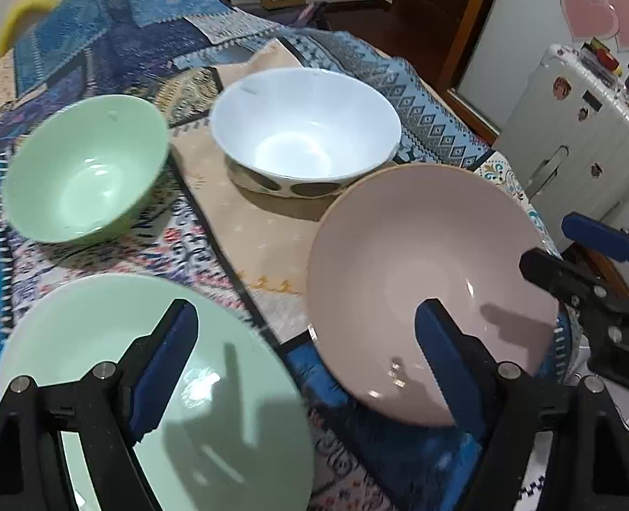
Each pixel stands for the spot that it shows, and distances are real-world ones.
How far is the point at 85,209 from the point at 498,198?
31.1 centimetres

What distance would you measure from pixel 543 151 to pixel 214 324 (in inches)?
32.65

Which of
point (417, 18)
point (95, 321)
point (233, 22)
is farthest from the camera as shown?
point (417, 18)

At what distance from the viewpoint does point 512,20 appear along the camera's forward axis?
2.496ft

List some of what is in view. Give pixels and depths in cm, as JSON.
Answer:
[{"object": "green plate", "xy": [200, 433], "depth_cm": 15.1}, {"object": "white bowl", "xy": [307, 134], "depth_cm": 27.9}, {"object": "green bowl", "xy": [88, 172], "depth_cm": 23.1}]

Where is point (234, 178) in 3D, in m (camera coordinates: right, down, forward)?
(-0.061, -0.057, 0.238)

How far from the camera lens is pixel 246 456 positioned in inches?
5.74

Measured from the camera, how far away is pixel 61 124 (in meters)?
0.204

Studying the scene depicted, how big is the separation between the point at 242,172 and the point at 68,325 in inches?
6.29

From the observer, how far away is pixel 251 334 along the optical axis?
0.161m

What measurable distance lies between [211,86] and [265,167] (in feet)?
0.381

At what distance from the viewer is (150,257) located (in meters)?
0.204

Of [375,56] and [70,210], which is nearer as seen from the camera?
[70,210]

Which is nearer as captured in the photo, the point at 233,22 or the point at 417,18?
the point at 233,22

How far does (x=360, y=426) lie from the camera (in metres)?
0.169

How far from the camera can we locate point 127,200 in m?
0.226

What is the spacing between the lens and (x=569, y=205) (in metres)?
0.624

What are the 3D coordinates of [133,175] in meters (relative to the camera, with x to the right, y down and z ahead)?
(-0.149, -0.062, 0.233)
